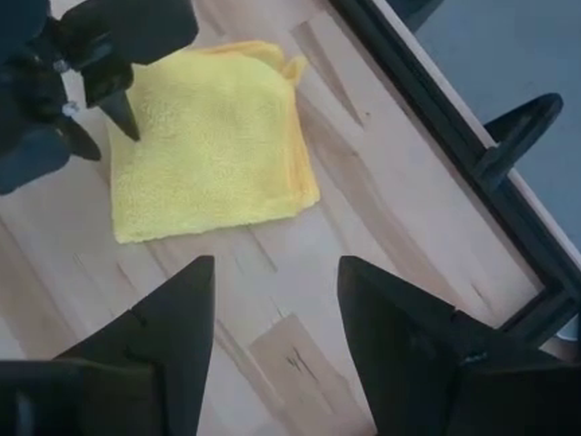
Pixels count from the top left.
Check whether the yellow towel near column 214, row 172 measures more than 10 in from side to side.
Nope

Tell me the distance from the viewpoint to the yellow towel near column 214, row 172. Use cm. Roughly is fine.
32 cm

